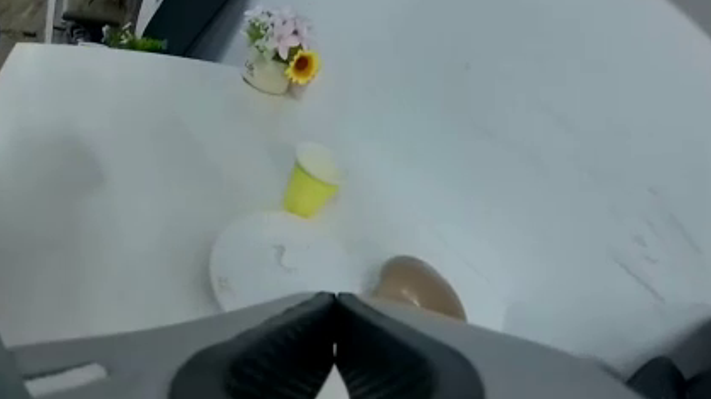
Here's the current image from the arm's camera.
What is the Euclidean distance between the tan bowl at (405, 277) and the yellow cup at (313, 182) in millimetres? Answer in JSON.
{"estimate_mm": 158}
What's the camera's distance to the white plate in millimetres? Answer in JSON.
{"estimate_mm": 257}
Is the yellow cup small enough across to fit a 130 mm opening? Answer in JSON.
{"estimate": true}
Length of the yellow cup (longest side) in millimetres? Answer in JSON.
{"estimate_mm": 89}
